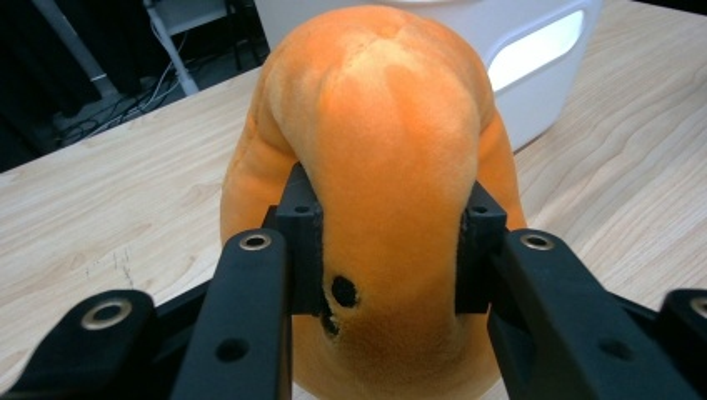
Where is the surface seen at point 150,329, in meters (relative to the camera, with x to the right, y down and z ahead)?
(-0.034, 0.022, 0.060)

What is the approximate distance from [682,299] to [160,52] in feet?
7.324

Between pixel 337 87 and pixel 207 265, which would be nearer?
pixel 337 87

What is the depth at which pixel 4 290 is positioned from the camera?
271 mm

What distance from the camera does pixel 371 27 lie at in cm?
9.1

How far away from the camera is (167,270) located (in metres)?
0.265

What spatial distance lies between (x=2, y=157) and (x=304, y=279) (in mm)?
1707

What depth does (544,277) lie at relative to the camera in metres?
0.065

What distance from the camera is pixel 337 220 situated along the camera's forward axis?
81 millimetres

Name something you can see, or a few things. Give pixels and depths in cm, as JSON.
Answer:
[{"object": "soft orange plush", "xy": [384, 167], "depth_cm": 7.6}]

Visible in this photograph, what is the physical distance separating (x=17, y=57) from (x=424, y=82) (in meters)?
2.198

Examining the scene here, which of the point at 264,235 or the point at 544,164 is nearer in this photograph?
the point at 264,235

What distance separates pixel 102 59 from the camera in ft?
5.813

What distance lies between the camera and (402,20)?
0.097 metres

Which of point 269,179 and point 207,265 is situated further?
point 207,265

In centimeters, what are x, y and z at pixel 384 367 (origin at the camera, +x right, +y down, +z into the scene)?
(0.7, 4.1, 8.8)

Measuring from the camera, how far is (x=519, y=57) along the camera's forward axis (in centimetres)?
22.7

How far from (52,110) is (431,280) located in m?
2.326
